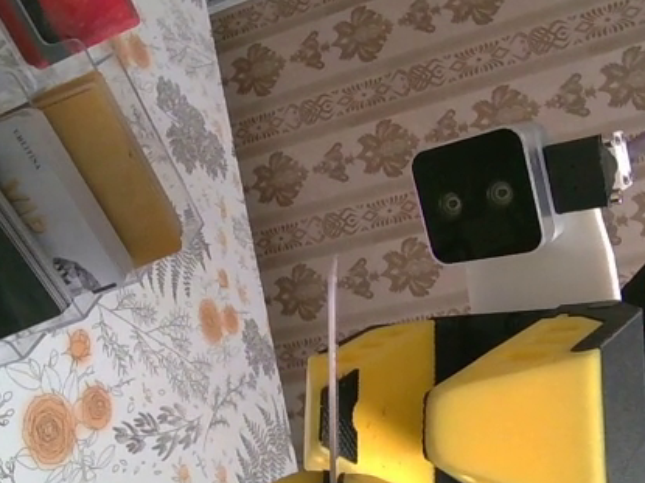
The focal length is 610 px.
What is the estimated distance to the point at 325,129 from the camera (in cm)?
73.6

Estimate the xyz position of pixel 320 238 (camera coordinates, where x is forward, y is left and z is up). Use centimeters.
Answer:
(72.6, 0.2, 0.3)

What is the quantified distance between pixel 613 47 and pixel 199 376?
54.0 centimetres

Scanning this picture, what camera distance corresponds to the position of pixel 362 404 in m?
0.155

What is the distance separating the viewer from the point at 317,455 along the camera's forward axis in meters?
0.139

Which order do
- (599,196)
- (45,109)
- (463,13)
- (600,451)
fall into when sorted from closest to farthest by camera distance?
(600,451), (599,196), (45,109), (463,13)

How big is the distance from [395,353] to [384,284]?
0.532 meters

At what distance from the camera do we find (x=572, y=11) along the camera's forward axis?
66.7 centimetres

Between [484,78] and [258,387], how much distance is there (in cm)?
41.7

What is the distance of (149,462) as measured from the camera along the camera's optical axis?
1.307 ft

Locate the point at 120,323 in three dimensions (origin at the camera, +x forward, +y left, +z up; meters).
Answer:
(0.407, 0.137, -0.056)

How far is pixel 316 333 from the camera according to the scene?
71.7 cm

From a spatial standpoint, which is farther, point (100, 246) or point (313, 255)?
point (313, 255)

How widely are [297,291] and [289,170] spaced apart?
0.484 feet

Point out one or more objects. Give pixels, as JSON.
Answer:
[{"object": "credit card", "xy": [331, 361]}]

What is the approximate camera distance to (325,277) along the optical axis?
0.719 metres

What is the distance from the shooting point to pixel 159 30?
576 mm
